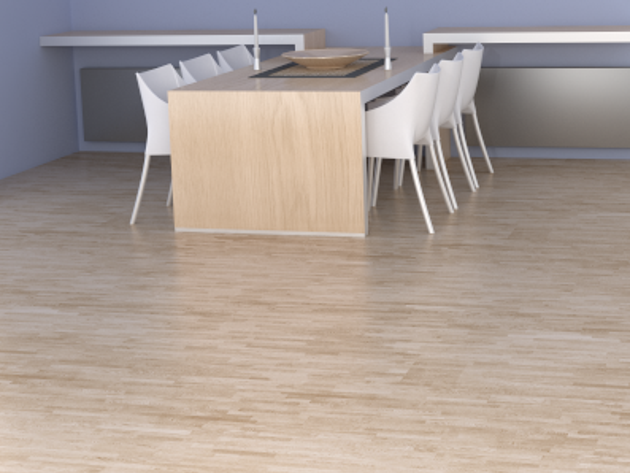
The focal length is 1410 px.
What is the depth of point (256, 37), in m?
7.889
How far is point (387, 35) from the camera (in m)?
7.688
